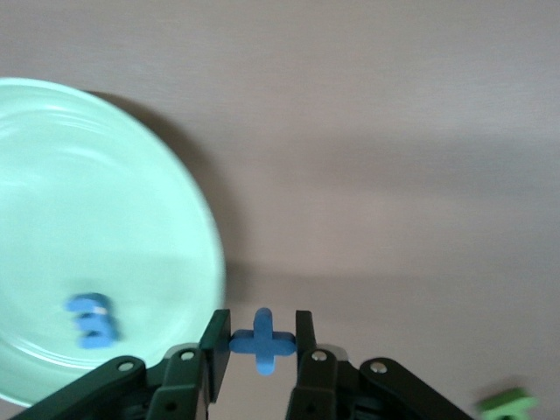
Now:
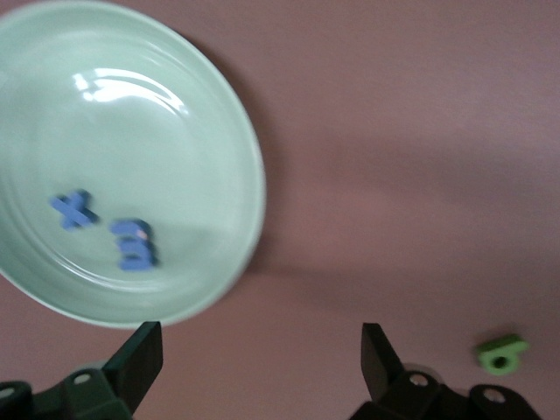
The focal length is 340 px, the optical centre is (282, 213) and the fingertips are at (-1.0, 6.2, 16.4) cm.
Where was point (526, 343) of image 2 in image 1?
[533, 398]
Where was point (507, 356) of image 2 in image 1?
[513, 414]
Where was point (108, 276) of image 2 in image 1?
[69, 355]
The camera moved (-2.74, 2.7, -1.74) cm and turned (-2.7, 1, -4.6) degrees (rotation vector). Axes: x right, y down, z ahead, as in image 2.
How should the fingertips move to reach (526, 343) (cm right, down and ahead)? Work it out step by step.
Match in image 1: (533, 398)
Lens distortion: small
With the camera's turn undone = (533, 398) rotated by (2.7, -1, 4.6) degrees = (503, 394)
Disparity in y = 394 − 343 = 51 px
Pixels from centre = 394 − 213 = 181 px
Depth = (focal length × move down − pixels from centre × move ahead) / disparity = (340 × 2.7 − 181 × (-1.74)) / 51 = (918 − (-314.94)) / 51 = 1232.94 / 51 = 24.2 cm
Right of the camera ≈ 17.6 cm
Down from the camera ≈ 9.3 cm
From the fingertips = (right, down, depth) − fingertips = (17.6, 9.3, 24.2) − (-1.0, 6.2, 16.4) = (18.6, 3.1, 7.8) cm
Would the fingertips close on that exact spot? no
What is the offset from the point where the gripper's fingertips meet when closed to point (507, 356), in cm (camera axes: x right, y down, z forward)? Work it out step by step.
Match in image 1: (513, 414)
Lens distortion: small
With the camera's turn undone = (513, 414) rotated by (2.7, -1, 4.6) degrees = (483, 408)
Disparity in y = 408 − 356 = 52 px
Pixels from centre = 408 − 213 = 195 px
Depth = (focal length × move down − pixels from centre × move ahead) / disparity = (340 × 2.7 − 195 × (-1.74)) / 52 = (918 − (-339.3)) / 52 = 1257.3 / 52 = 24.2 cm
Right of the camera ≈ 16.2 cm
Down from the camera ≈ 10.3 cm
From the fingertips = (right, down, depth) − fingertips = (16.2, 10.3, 24.2) − (-1.0, 6.2, 16.4) = (17.2, 4.1, 7.8) cm
Would the fingertips close on that exact spot? no
